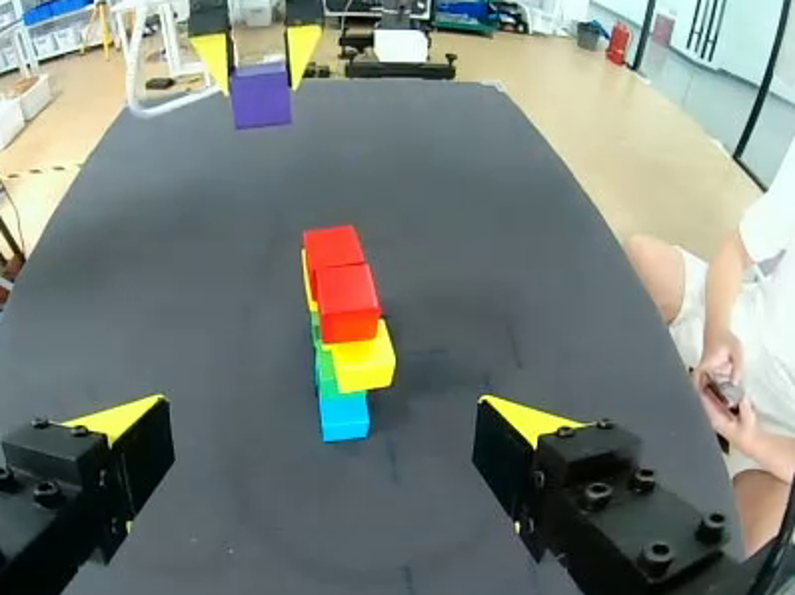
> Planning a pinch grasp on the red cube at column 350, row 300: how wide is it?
Around 29 mm, I'd say.
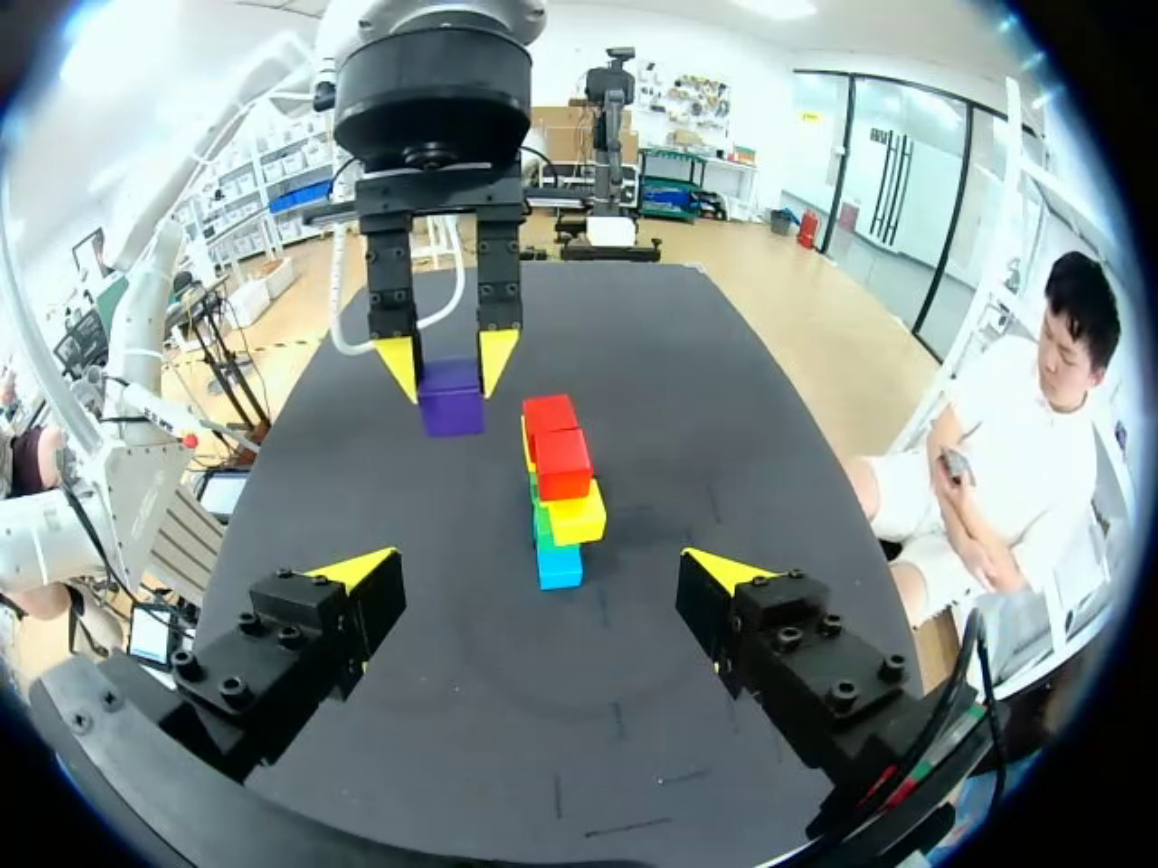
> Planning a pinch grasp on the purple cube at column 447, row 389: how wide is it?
Around 30 mm, I'd say.
